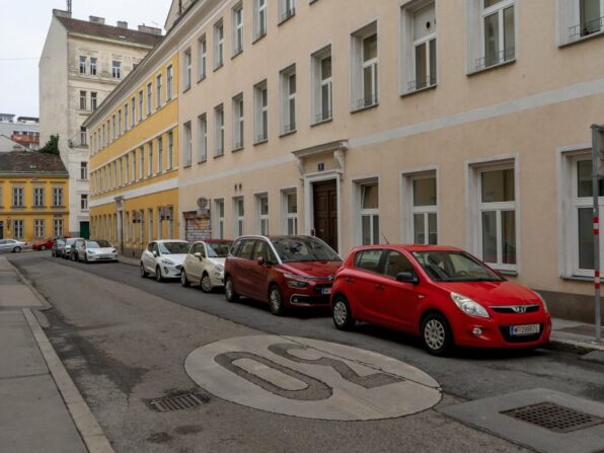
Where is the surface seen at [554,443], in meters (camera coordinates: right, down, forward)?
(2.04, 1.75, 5.04)

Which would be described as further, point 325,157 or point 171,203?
point 171,203

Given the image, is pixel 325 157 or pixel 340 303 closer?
pixel 340 303

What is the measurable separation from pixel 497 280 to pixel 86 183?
6665 centimetres

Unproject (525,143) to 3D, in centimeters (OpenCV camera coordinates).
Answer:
(422, -157, 1176)

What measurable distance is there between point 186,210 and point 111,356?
22700mm

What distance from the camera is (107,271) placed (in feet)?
93.8

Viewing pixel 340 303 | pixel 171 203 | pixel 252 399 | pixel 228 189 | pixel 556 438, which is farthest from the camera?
pixel 171 203

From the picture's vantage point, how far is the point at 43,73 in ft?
245

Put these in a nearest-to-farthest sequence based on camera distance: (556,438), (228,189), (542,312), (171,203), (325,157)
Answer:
(556,438), (542,312), (325,157), (228,189), (171,203)

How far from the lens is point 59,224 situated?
69226mm

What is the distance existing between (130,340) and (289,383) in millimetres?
4003

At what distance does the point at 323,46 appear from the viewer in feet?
61.1

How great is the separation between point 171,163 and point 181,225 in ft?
12.5

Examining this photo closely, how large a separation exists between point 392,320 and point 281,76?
1390 centimetres

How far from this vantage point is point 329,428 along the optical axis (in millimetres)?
5496

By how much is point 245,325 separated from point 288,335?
4.69 ft

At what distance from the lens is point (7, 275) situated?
2606 cm

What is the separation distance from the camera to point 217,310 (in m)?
13.6

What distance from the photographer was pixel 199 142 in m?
29.6

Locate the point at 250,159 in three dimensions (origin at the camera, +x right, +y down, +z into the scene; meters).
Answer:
(-1.96, -2.56, 23.78)

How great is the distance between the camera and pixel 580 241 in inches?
434
